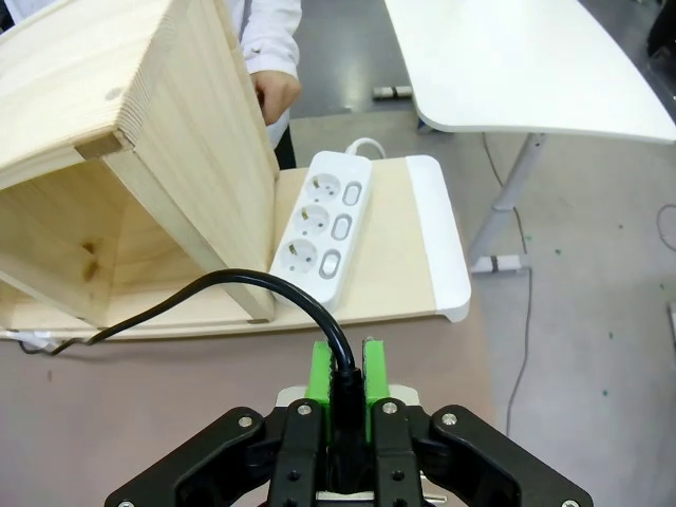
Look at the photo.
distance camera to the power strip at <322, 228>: 388 millimeters
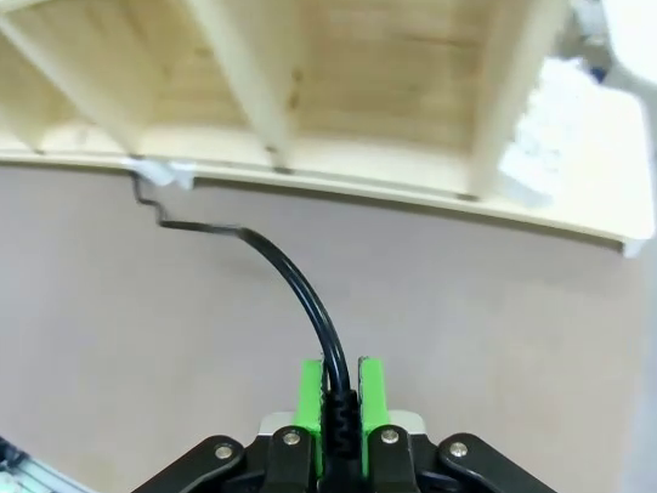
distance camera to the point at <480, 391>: 419 millimeters
